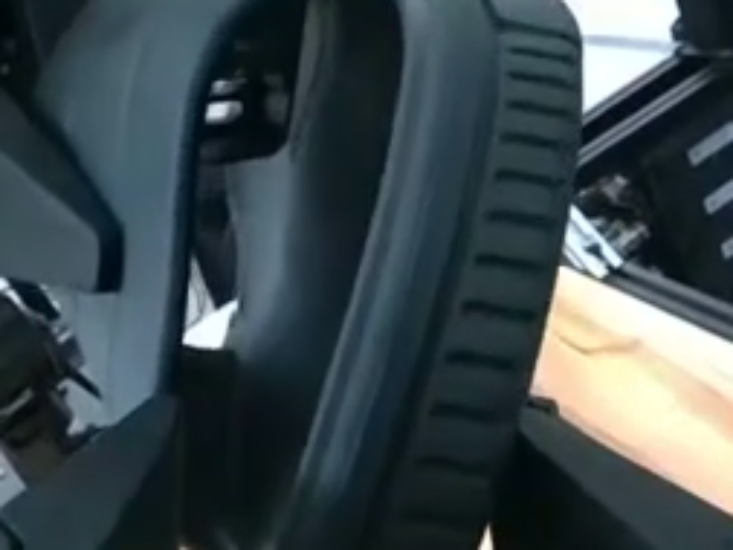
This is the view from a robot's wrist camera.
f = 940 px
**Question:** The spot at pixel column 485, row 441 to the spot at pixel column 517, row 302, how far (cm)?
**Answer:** Approximately 1.4 cm.

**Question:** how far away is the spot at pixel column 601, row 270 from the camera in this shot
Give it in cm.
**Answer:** It's 62.3 cm away.

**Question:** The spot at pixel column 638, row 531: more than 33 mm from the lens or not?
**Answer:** yes

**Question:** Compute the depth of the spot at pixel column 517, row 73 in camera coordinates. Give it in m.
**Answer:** Around 0.097 m.

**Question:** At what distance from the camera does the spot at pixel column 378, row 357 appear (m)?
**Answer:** 0.091 m, roughly.

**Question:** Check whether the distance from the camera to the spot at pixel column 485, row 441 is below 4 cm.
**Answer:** no

